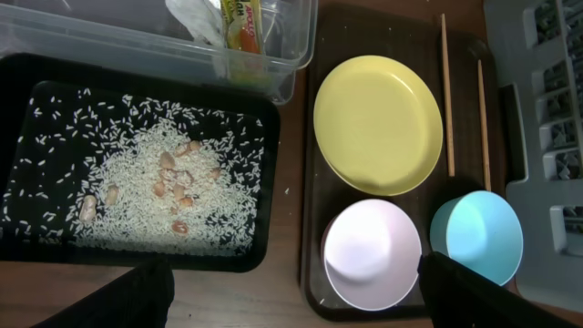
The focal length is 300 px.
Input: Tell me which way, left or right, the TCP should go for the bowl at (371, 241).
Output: Right, no doubt.
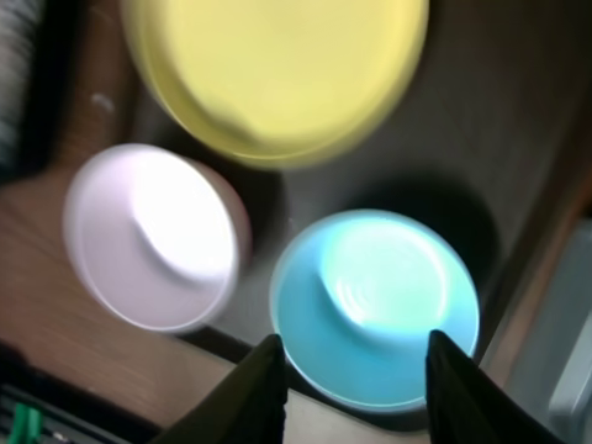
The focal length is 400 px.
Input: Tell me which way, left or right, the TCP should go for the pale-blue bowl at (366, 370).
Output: Right, no doubt.
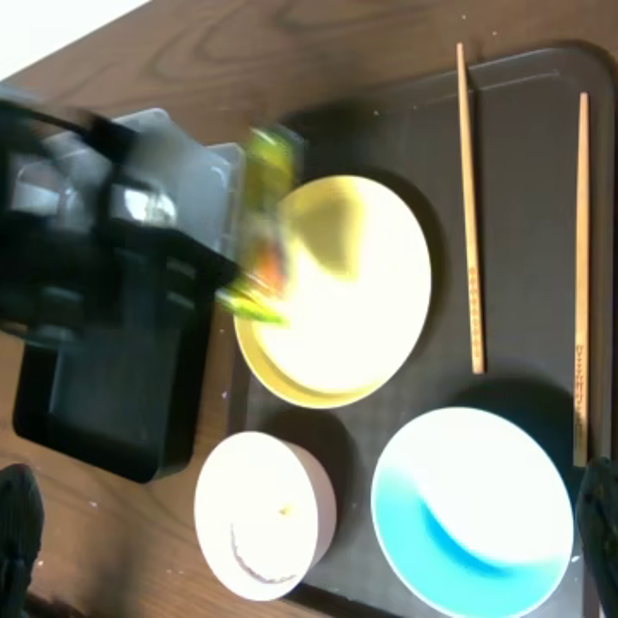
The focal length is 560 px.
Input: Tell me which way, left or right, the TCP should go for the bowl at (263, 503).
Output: Left, no doubt.
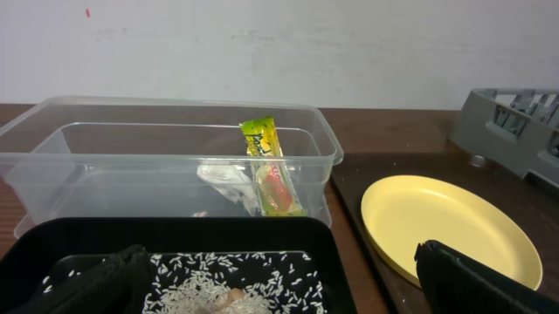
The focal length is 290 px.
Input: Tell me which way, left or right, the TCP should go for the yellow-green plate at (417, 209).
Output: Right, no doubt.
